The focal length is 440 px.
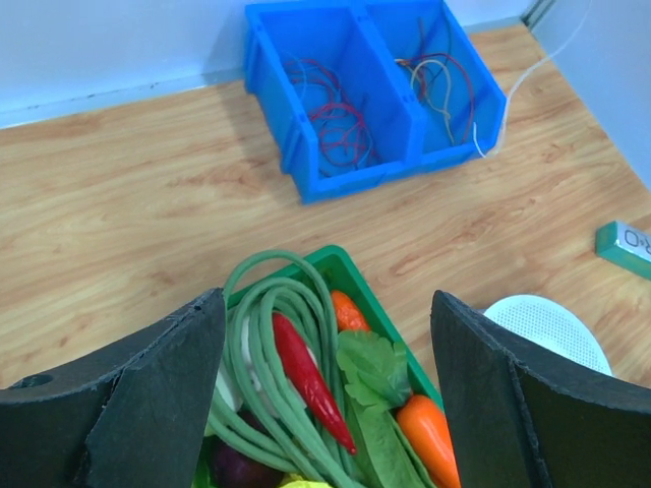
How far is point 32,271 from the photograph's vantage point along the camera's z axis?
46.0 cm

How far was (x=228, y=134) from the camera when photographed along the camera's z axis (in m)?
0.59

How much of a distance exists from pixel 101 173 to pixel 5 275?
0.491ft

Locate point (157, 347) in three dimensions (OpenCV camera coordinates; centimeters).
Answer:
(-3.6, 2.2, 9.4)

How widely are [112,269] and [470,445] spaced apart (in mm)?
464

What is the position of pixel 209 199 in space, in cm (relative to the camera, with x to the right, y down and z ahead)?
(-14.4, -5.5, 54.6)

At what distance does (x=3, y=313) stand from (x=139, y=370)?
1.505ft

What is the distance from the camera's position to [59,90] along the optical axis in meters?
0.53

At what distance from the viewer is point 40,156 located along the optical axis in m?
0.51

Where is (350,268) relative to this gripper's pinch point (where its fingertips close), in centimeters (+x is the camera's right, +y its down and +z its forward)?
(2.7, 0.9, 34.1)

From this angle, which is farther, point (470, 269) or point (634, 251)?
point (634, 251)

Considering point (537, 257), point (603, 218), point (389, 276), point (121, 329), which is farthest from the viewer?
point (603, 218)

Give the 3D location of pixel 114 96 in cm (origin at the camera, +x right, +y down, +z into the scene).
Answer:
(-27.2, -19.1, 56.8)

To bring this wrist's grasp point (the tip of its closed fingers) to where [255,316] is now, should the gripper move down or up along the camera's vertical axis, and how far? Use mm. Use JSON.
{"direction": "down", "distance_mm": 49}

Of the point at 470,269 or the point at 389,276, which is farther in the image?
the point at 470,269

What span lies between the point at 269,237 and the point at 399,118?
22.4 centimetres

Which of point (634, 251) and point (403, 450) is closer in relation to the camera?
point (403, 450)

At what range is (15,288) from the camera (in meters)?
0.45

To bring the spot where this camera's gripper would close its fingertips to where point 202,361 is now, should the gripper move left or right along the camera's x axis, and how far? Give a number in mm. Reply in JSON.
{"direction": "left", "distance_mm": 34}

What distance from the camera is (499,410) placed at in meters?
0.09

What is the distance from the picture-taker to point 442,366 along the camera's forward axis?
131 mm

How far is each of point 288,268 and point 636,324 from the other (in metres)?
0.55

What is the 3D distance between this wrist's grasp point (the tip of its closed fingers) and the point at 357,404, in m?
0.33

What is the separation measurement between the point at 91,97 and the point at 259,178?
0.23m

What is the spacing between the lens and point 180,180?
54.5 centimetres

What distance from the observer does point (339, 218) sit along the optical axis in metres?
0.58

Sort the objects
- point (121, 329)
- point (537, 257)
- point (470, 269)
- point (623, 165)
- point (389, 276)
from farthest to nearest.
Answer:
point (623, 165), point (537, 257), point (470, 269), point (389, 276), point (121, 329)
